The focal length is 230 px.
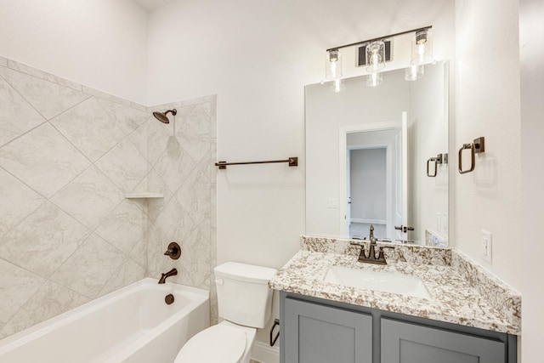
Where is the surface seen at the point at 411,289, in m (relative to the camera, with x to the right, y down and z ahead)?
(0.70, 0.54, 1.16)

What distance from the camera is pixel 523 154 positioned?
19.1 inches

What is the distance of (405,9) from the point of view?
138 cm

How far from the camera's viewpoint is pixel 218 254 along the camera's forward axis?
1.88 m

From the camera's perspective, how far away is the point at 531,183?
1.49 feet

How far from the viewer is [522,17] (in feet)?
1.61

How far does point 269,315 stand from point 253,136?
1.27m

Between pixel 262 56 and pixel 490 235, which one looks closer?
pixel 490 235

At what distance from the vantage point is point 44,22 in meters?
1.52

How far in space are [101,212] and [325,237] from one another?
1.73 metres

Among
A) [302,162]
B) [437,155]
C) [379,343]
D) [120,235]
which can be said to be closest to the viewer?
[379,343]

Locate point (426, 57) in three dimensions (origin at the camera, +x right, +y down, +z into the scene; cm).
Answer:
(88, -71, 132)

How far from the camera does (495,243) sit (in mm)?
880

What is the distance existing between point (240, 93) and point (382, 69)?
101 centimetres

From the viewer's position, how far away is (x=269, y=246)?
1719 mm

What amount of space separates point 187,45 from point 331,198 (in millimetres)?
1808

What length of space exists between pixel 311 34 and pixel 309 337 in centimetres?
181

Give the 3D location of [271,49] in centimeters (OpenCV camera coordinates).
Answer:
(0, -98, 172)

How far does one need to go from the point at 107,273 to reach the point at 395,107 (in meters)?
2.42

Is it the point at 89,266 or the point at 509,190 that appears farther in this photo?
the point at 89,266

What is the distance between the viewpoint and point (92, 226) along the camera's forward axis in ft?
5.77

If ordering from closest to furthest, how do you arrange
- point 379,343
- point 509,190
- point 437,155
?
point 509,190, point 379,343, point 437,155

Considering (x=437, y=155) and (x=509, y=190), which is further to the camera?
(x=437, y=155)
